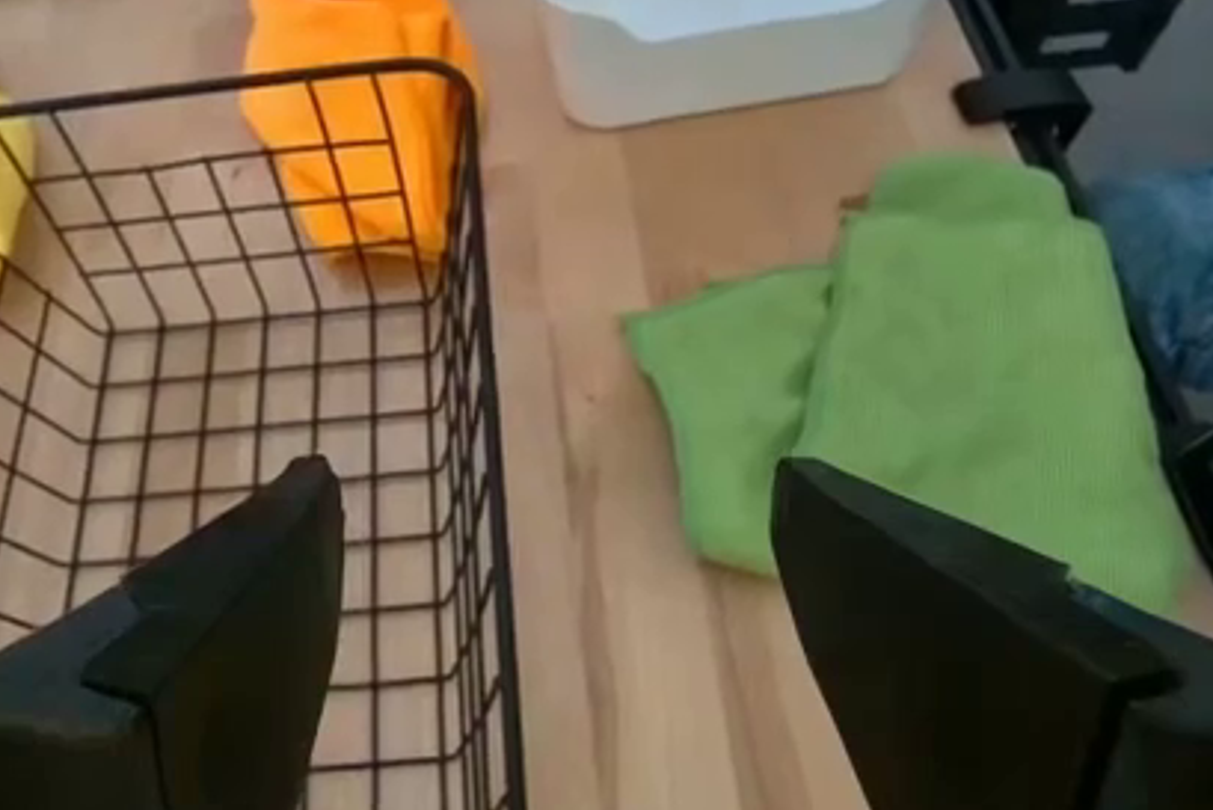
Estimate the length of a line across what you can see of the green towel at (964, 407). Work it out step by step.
Physical span ≈ 18.9 cm
Edge pixels: (680, 489), (1133, 360)
Span in pixels = √((1133 − 680)² + (489 − 360)²) = 471 px
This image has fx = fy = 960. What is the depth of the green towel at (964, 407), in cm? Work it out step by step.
Distance from the camera = focal length × physical span / span in pixels = 960 × 18.9 / 471 = 38.5 cm
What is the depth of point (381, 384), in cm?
42.9
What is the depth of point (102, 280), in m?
0.475
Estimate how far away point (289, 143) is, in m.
0.489
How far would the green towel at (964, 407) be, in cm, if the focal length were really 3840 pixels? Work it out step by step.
Distance from the camera = focal length × physical span / span in pixels = 3840 × 18.9 / 471 = 154.1 cm
